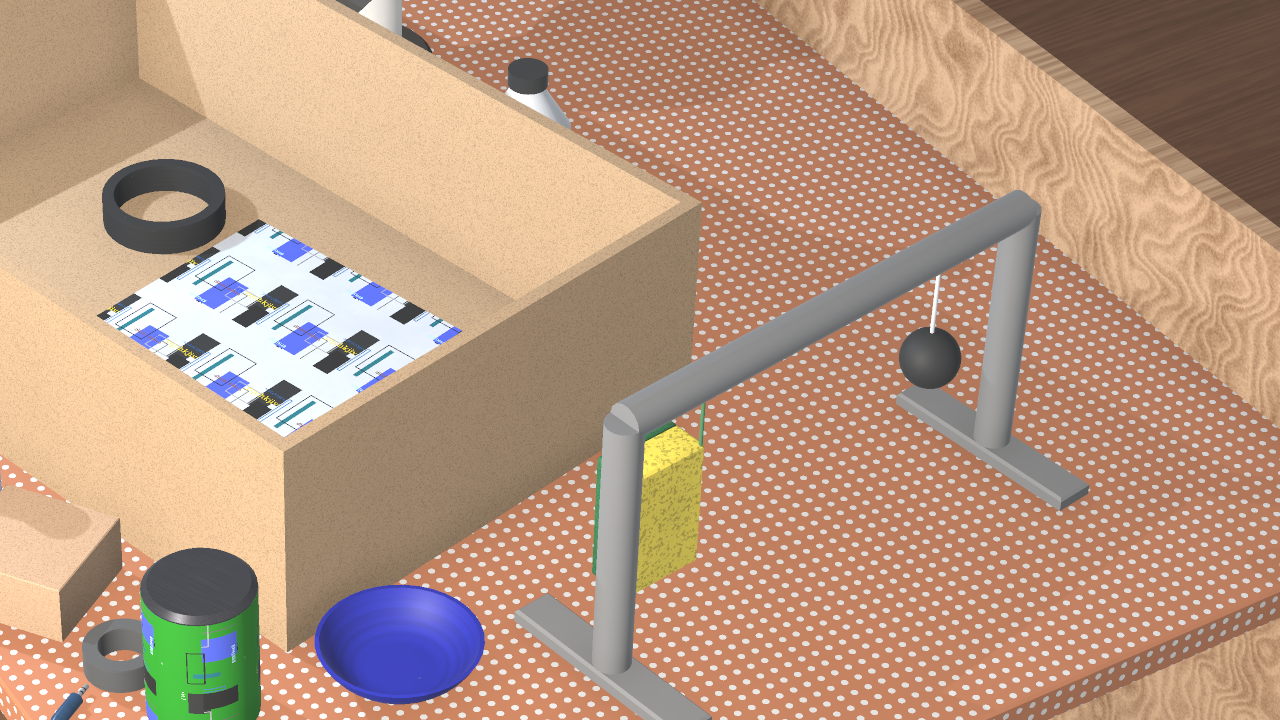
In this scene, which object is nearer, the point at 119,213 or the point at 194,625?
the point at 194,625

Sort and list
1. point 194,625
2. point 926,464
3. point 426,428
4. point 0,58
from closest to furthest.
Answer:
point 194,625
point 426,428
point 926,464
point 0,58

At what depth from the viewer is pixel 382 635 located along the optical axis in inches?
95.05

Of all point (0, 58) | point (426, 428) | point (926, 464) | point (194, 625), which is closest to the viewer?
point (194, 625)

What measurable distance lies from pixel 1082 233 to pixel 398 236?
1.719ft

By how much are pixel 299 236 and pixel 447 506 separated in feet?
1.262

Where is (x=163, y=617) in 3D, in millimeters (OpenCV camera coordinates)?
(-297, 161, 2267)

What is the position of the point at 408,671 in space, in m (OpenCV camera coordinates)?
(-0.152, 0.205, 2.389)

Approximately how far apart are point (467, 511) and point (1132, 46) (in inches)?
74.76

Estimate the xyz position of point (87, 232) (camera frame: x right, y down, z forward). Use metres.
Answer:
(-0.421, -0.097, 2.769)

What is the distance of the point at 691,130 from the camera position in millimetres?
2924

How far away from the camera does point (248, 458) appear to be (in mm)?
2334

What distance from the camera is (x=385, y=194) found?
2780 mm

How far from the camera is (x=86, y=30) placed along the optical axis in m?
2.872

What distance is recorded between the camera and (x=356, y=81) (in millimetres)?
2744

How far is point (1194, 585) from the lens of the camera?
8.205 ft

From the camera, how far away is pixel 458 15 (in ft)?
9.998

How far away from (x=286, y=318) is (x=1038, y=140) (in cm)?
59.4

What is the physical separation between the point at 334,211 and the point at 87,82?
24.9 centimetres

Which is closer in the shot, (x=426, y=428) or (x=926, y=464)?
(x=426, y=428)

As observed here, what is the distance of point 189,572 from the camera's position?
2.297 metres

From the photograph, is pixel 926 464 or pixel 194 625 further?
pixel 926 464

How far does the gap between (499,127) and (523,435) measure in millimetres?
265
